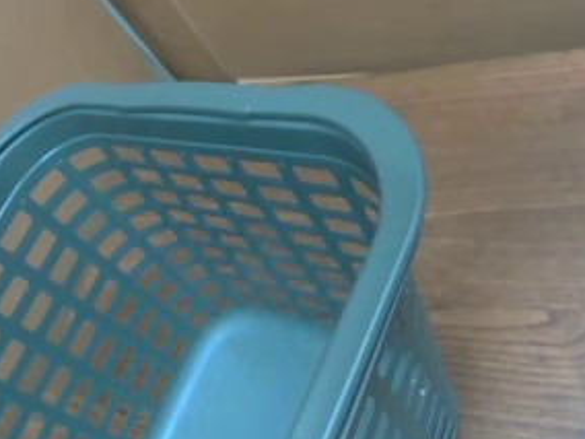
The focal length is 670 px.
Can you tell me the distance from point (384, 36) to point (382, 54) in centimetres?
2.6

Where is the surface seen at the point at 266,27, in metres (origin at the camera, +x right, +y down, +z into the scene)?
(-0.030, -0.214, 0.738)

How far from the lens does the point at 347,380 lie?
23.0 centimetres

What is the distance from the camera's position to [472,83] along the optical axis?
2.106ft

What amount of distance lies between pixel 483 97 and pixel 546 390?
27.7 cm

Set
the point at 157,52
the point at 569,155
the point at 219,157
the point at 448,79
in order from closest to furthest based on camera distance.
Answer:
the point at 219,157
the point at 569,155
the point at 448,79
the point at 157,52

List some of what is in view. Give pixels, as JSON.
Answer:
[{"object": "basket", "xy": [377, 211]}]

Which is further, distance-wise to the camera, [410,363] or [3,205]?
[3,205]

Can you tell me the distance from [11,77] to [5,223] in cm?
30.7

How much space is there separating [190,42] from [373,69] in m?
0.228

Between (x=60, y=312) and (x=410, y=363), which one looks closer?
(x=410, y=363)

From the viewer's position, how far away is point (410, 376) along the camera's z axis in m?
0.335

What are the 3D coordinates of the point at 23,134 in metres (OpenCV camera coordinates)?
(-0.177, -0.056, 0.427)

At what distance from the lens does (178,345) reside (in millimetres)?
558

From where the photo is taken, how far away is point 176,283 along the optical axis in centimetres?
53.4

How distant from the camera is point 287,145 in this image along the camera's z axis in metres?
0.330

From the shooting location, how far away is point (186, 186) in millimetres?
428

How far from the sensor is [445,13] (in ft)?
2.110
